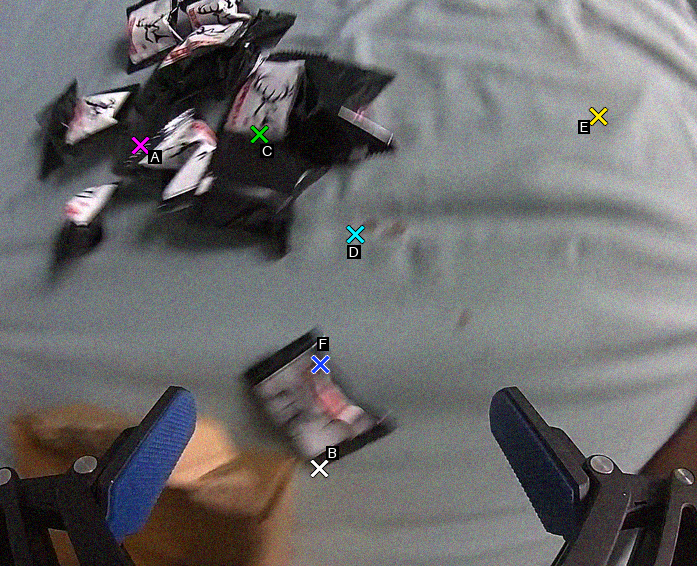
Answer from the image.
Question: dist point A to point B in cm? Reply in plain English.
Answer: Taking depth into account, point A and point B are 24.9 cm apart.

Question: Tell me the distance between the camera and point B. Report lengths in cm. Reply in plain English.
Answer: Looking through the camera, point B is about 20.9 cm away.

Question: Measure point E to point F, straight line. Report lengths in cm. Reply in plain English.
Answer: Straight-line distance, point E to point F: 23.9 cm.

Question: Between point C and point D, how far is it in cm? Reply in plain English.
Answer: Measured point to point, point D and point C are 8.2 cm apart.

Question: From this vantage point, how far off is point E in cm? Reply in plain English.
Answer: The depth of point E is 17.3 cm.

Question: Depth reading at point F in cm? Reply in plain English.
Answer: From the look of it, point F is 19.1 cm from the camera.

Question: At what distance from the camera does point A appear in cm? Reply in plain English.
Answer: The z-distance from the camera to point A is 20.1 cm.

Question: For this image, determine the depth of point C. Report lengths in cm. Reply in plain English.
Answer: Point C sits 19.1 cm from the camera.

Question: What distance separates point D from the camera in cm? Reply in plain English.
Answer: From the look of it, point D is 20.3 cm from the camera.

